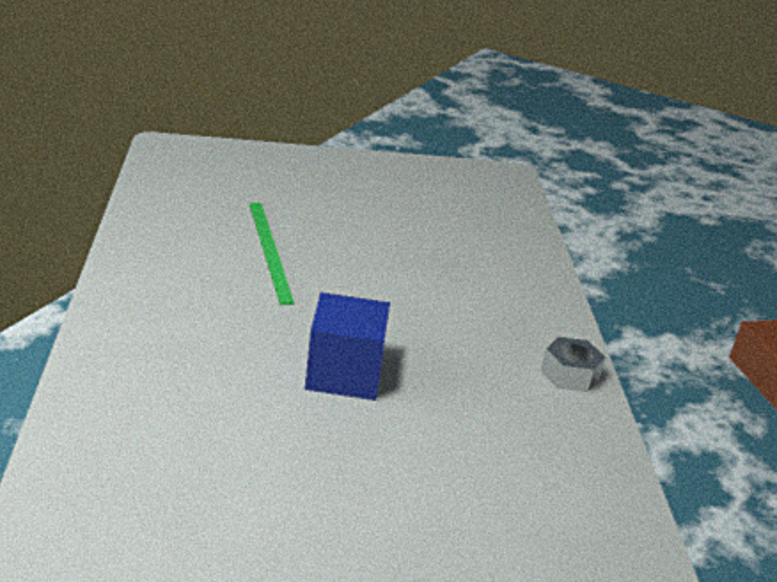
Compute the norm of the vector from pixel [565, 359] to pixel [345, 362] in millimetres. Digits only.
167

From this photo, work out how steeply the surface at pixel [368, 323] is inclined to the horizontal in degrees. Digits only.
0

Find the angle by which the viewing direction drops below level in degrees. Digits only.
31

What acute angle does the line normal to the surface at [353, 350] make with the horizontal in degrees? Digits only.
0

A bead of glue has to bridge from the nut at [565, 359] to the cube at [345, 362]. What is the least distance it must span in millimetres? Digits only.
119

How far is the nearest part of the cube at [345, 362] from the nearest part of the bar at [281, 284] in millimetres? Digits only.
62

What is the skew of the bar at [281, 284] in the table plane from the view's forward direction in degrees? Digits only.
19

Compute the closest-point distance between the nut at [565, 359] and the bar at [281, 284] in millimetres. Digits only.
198

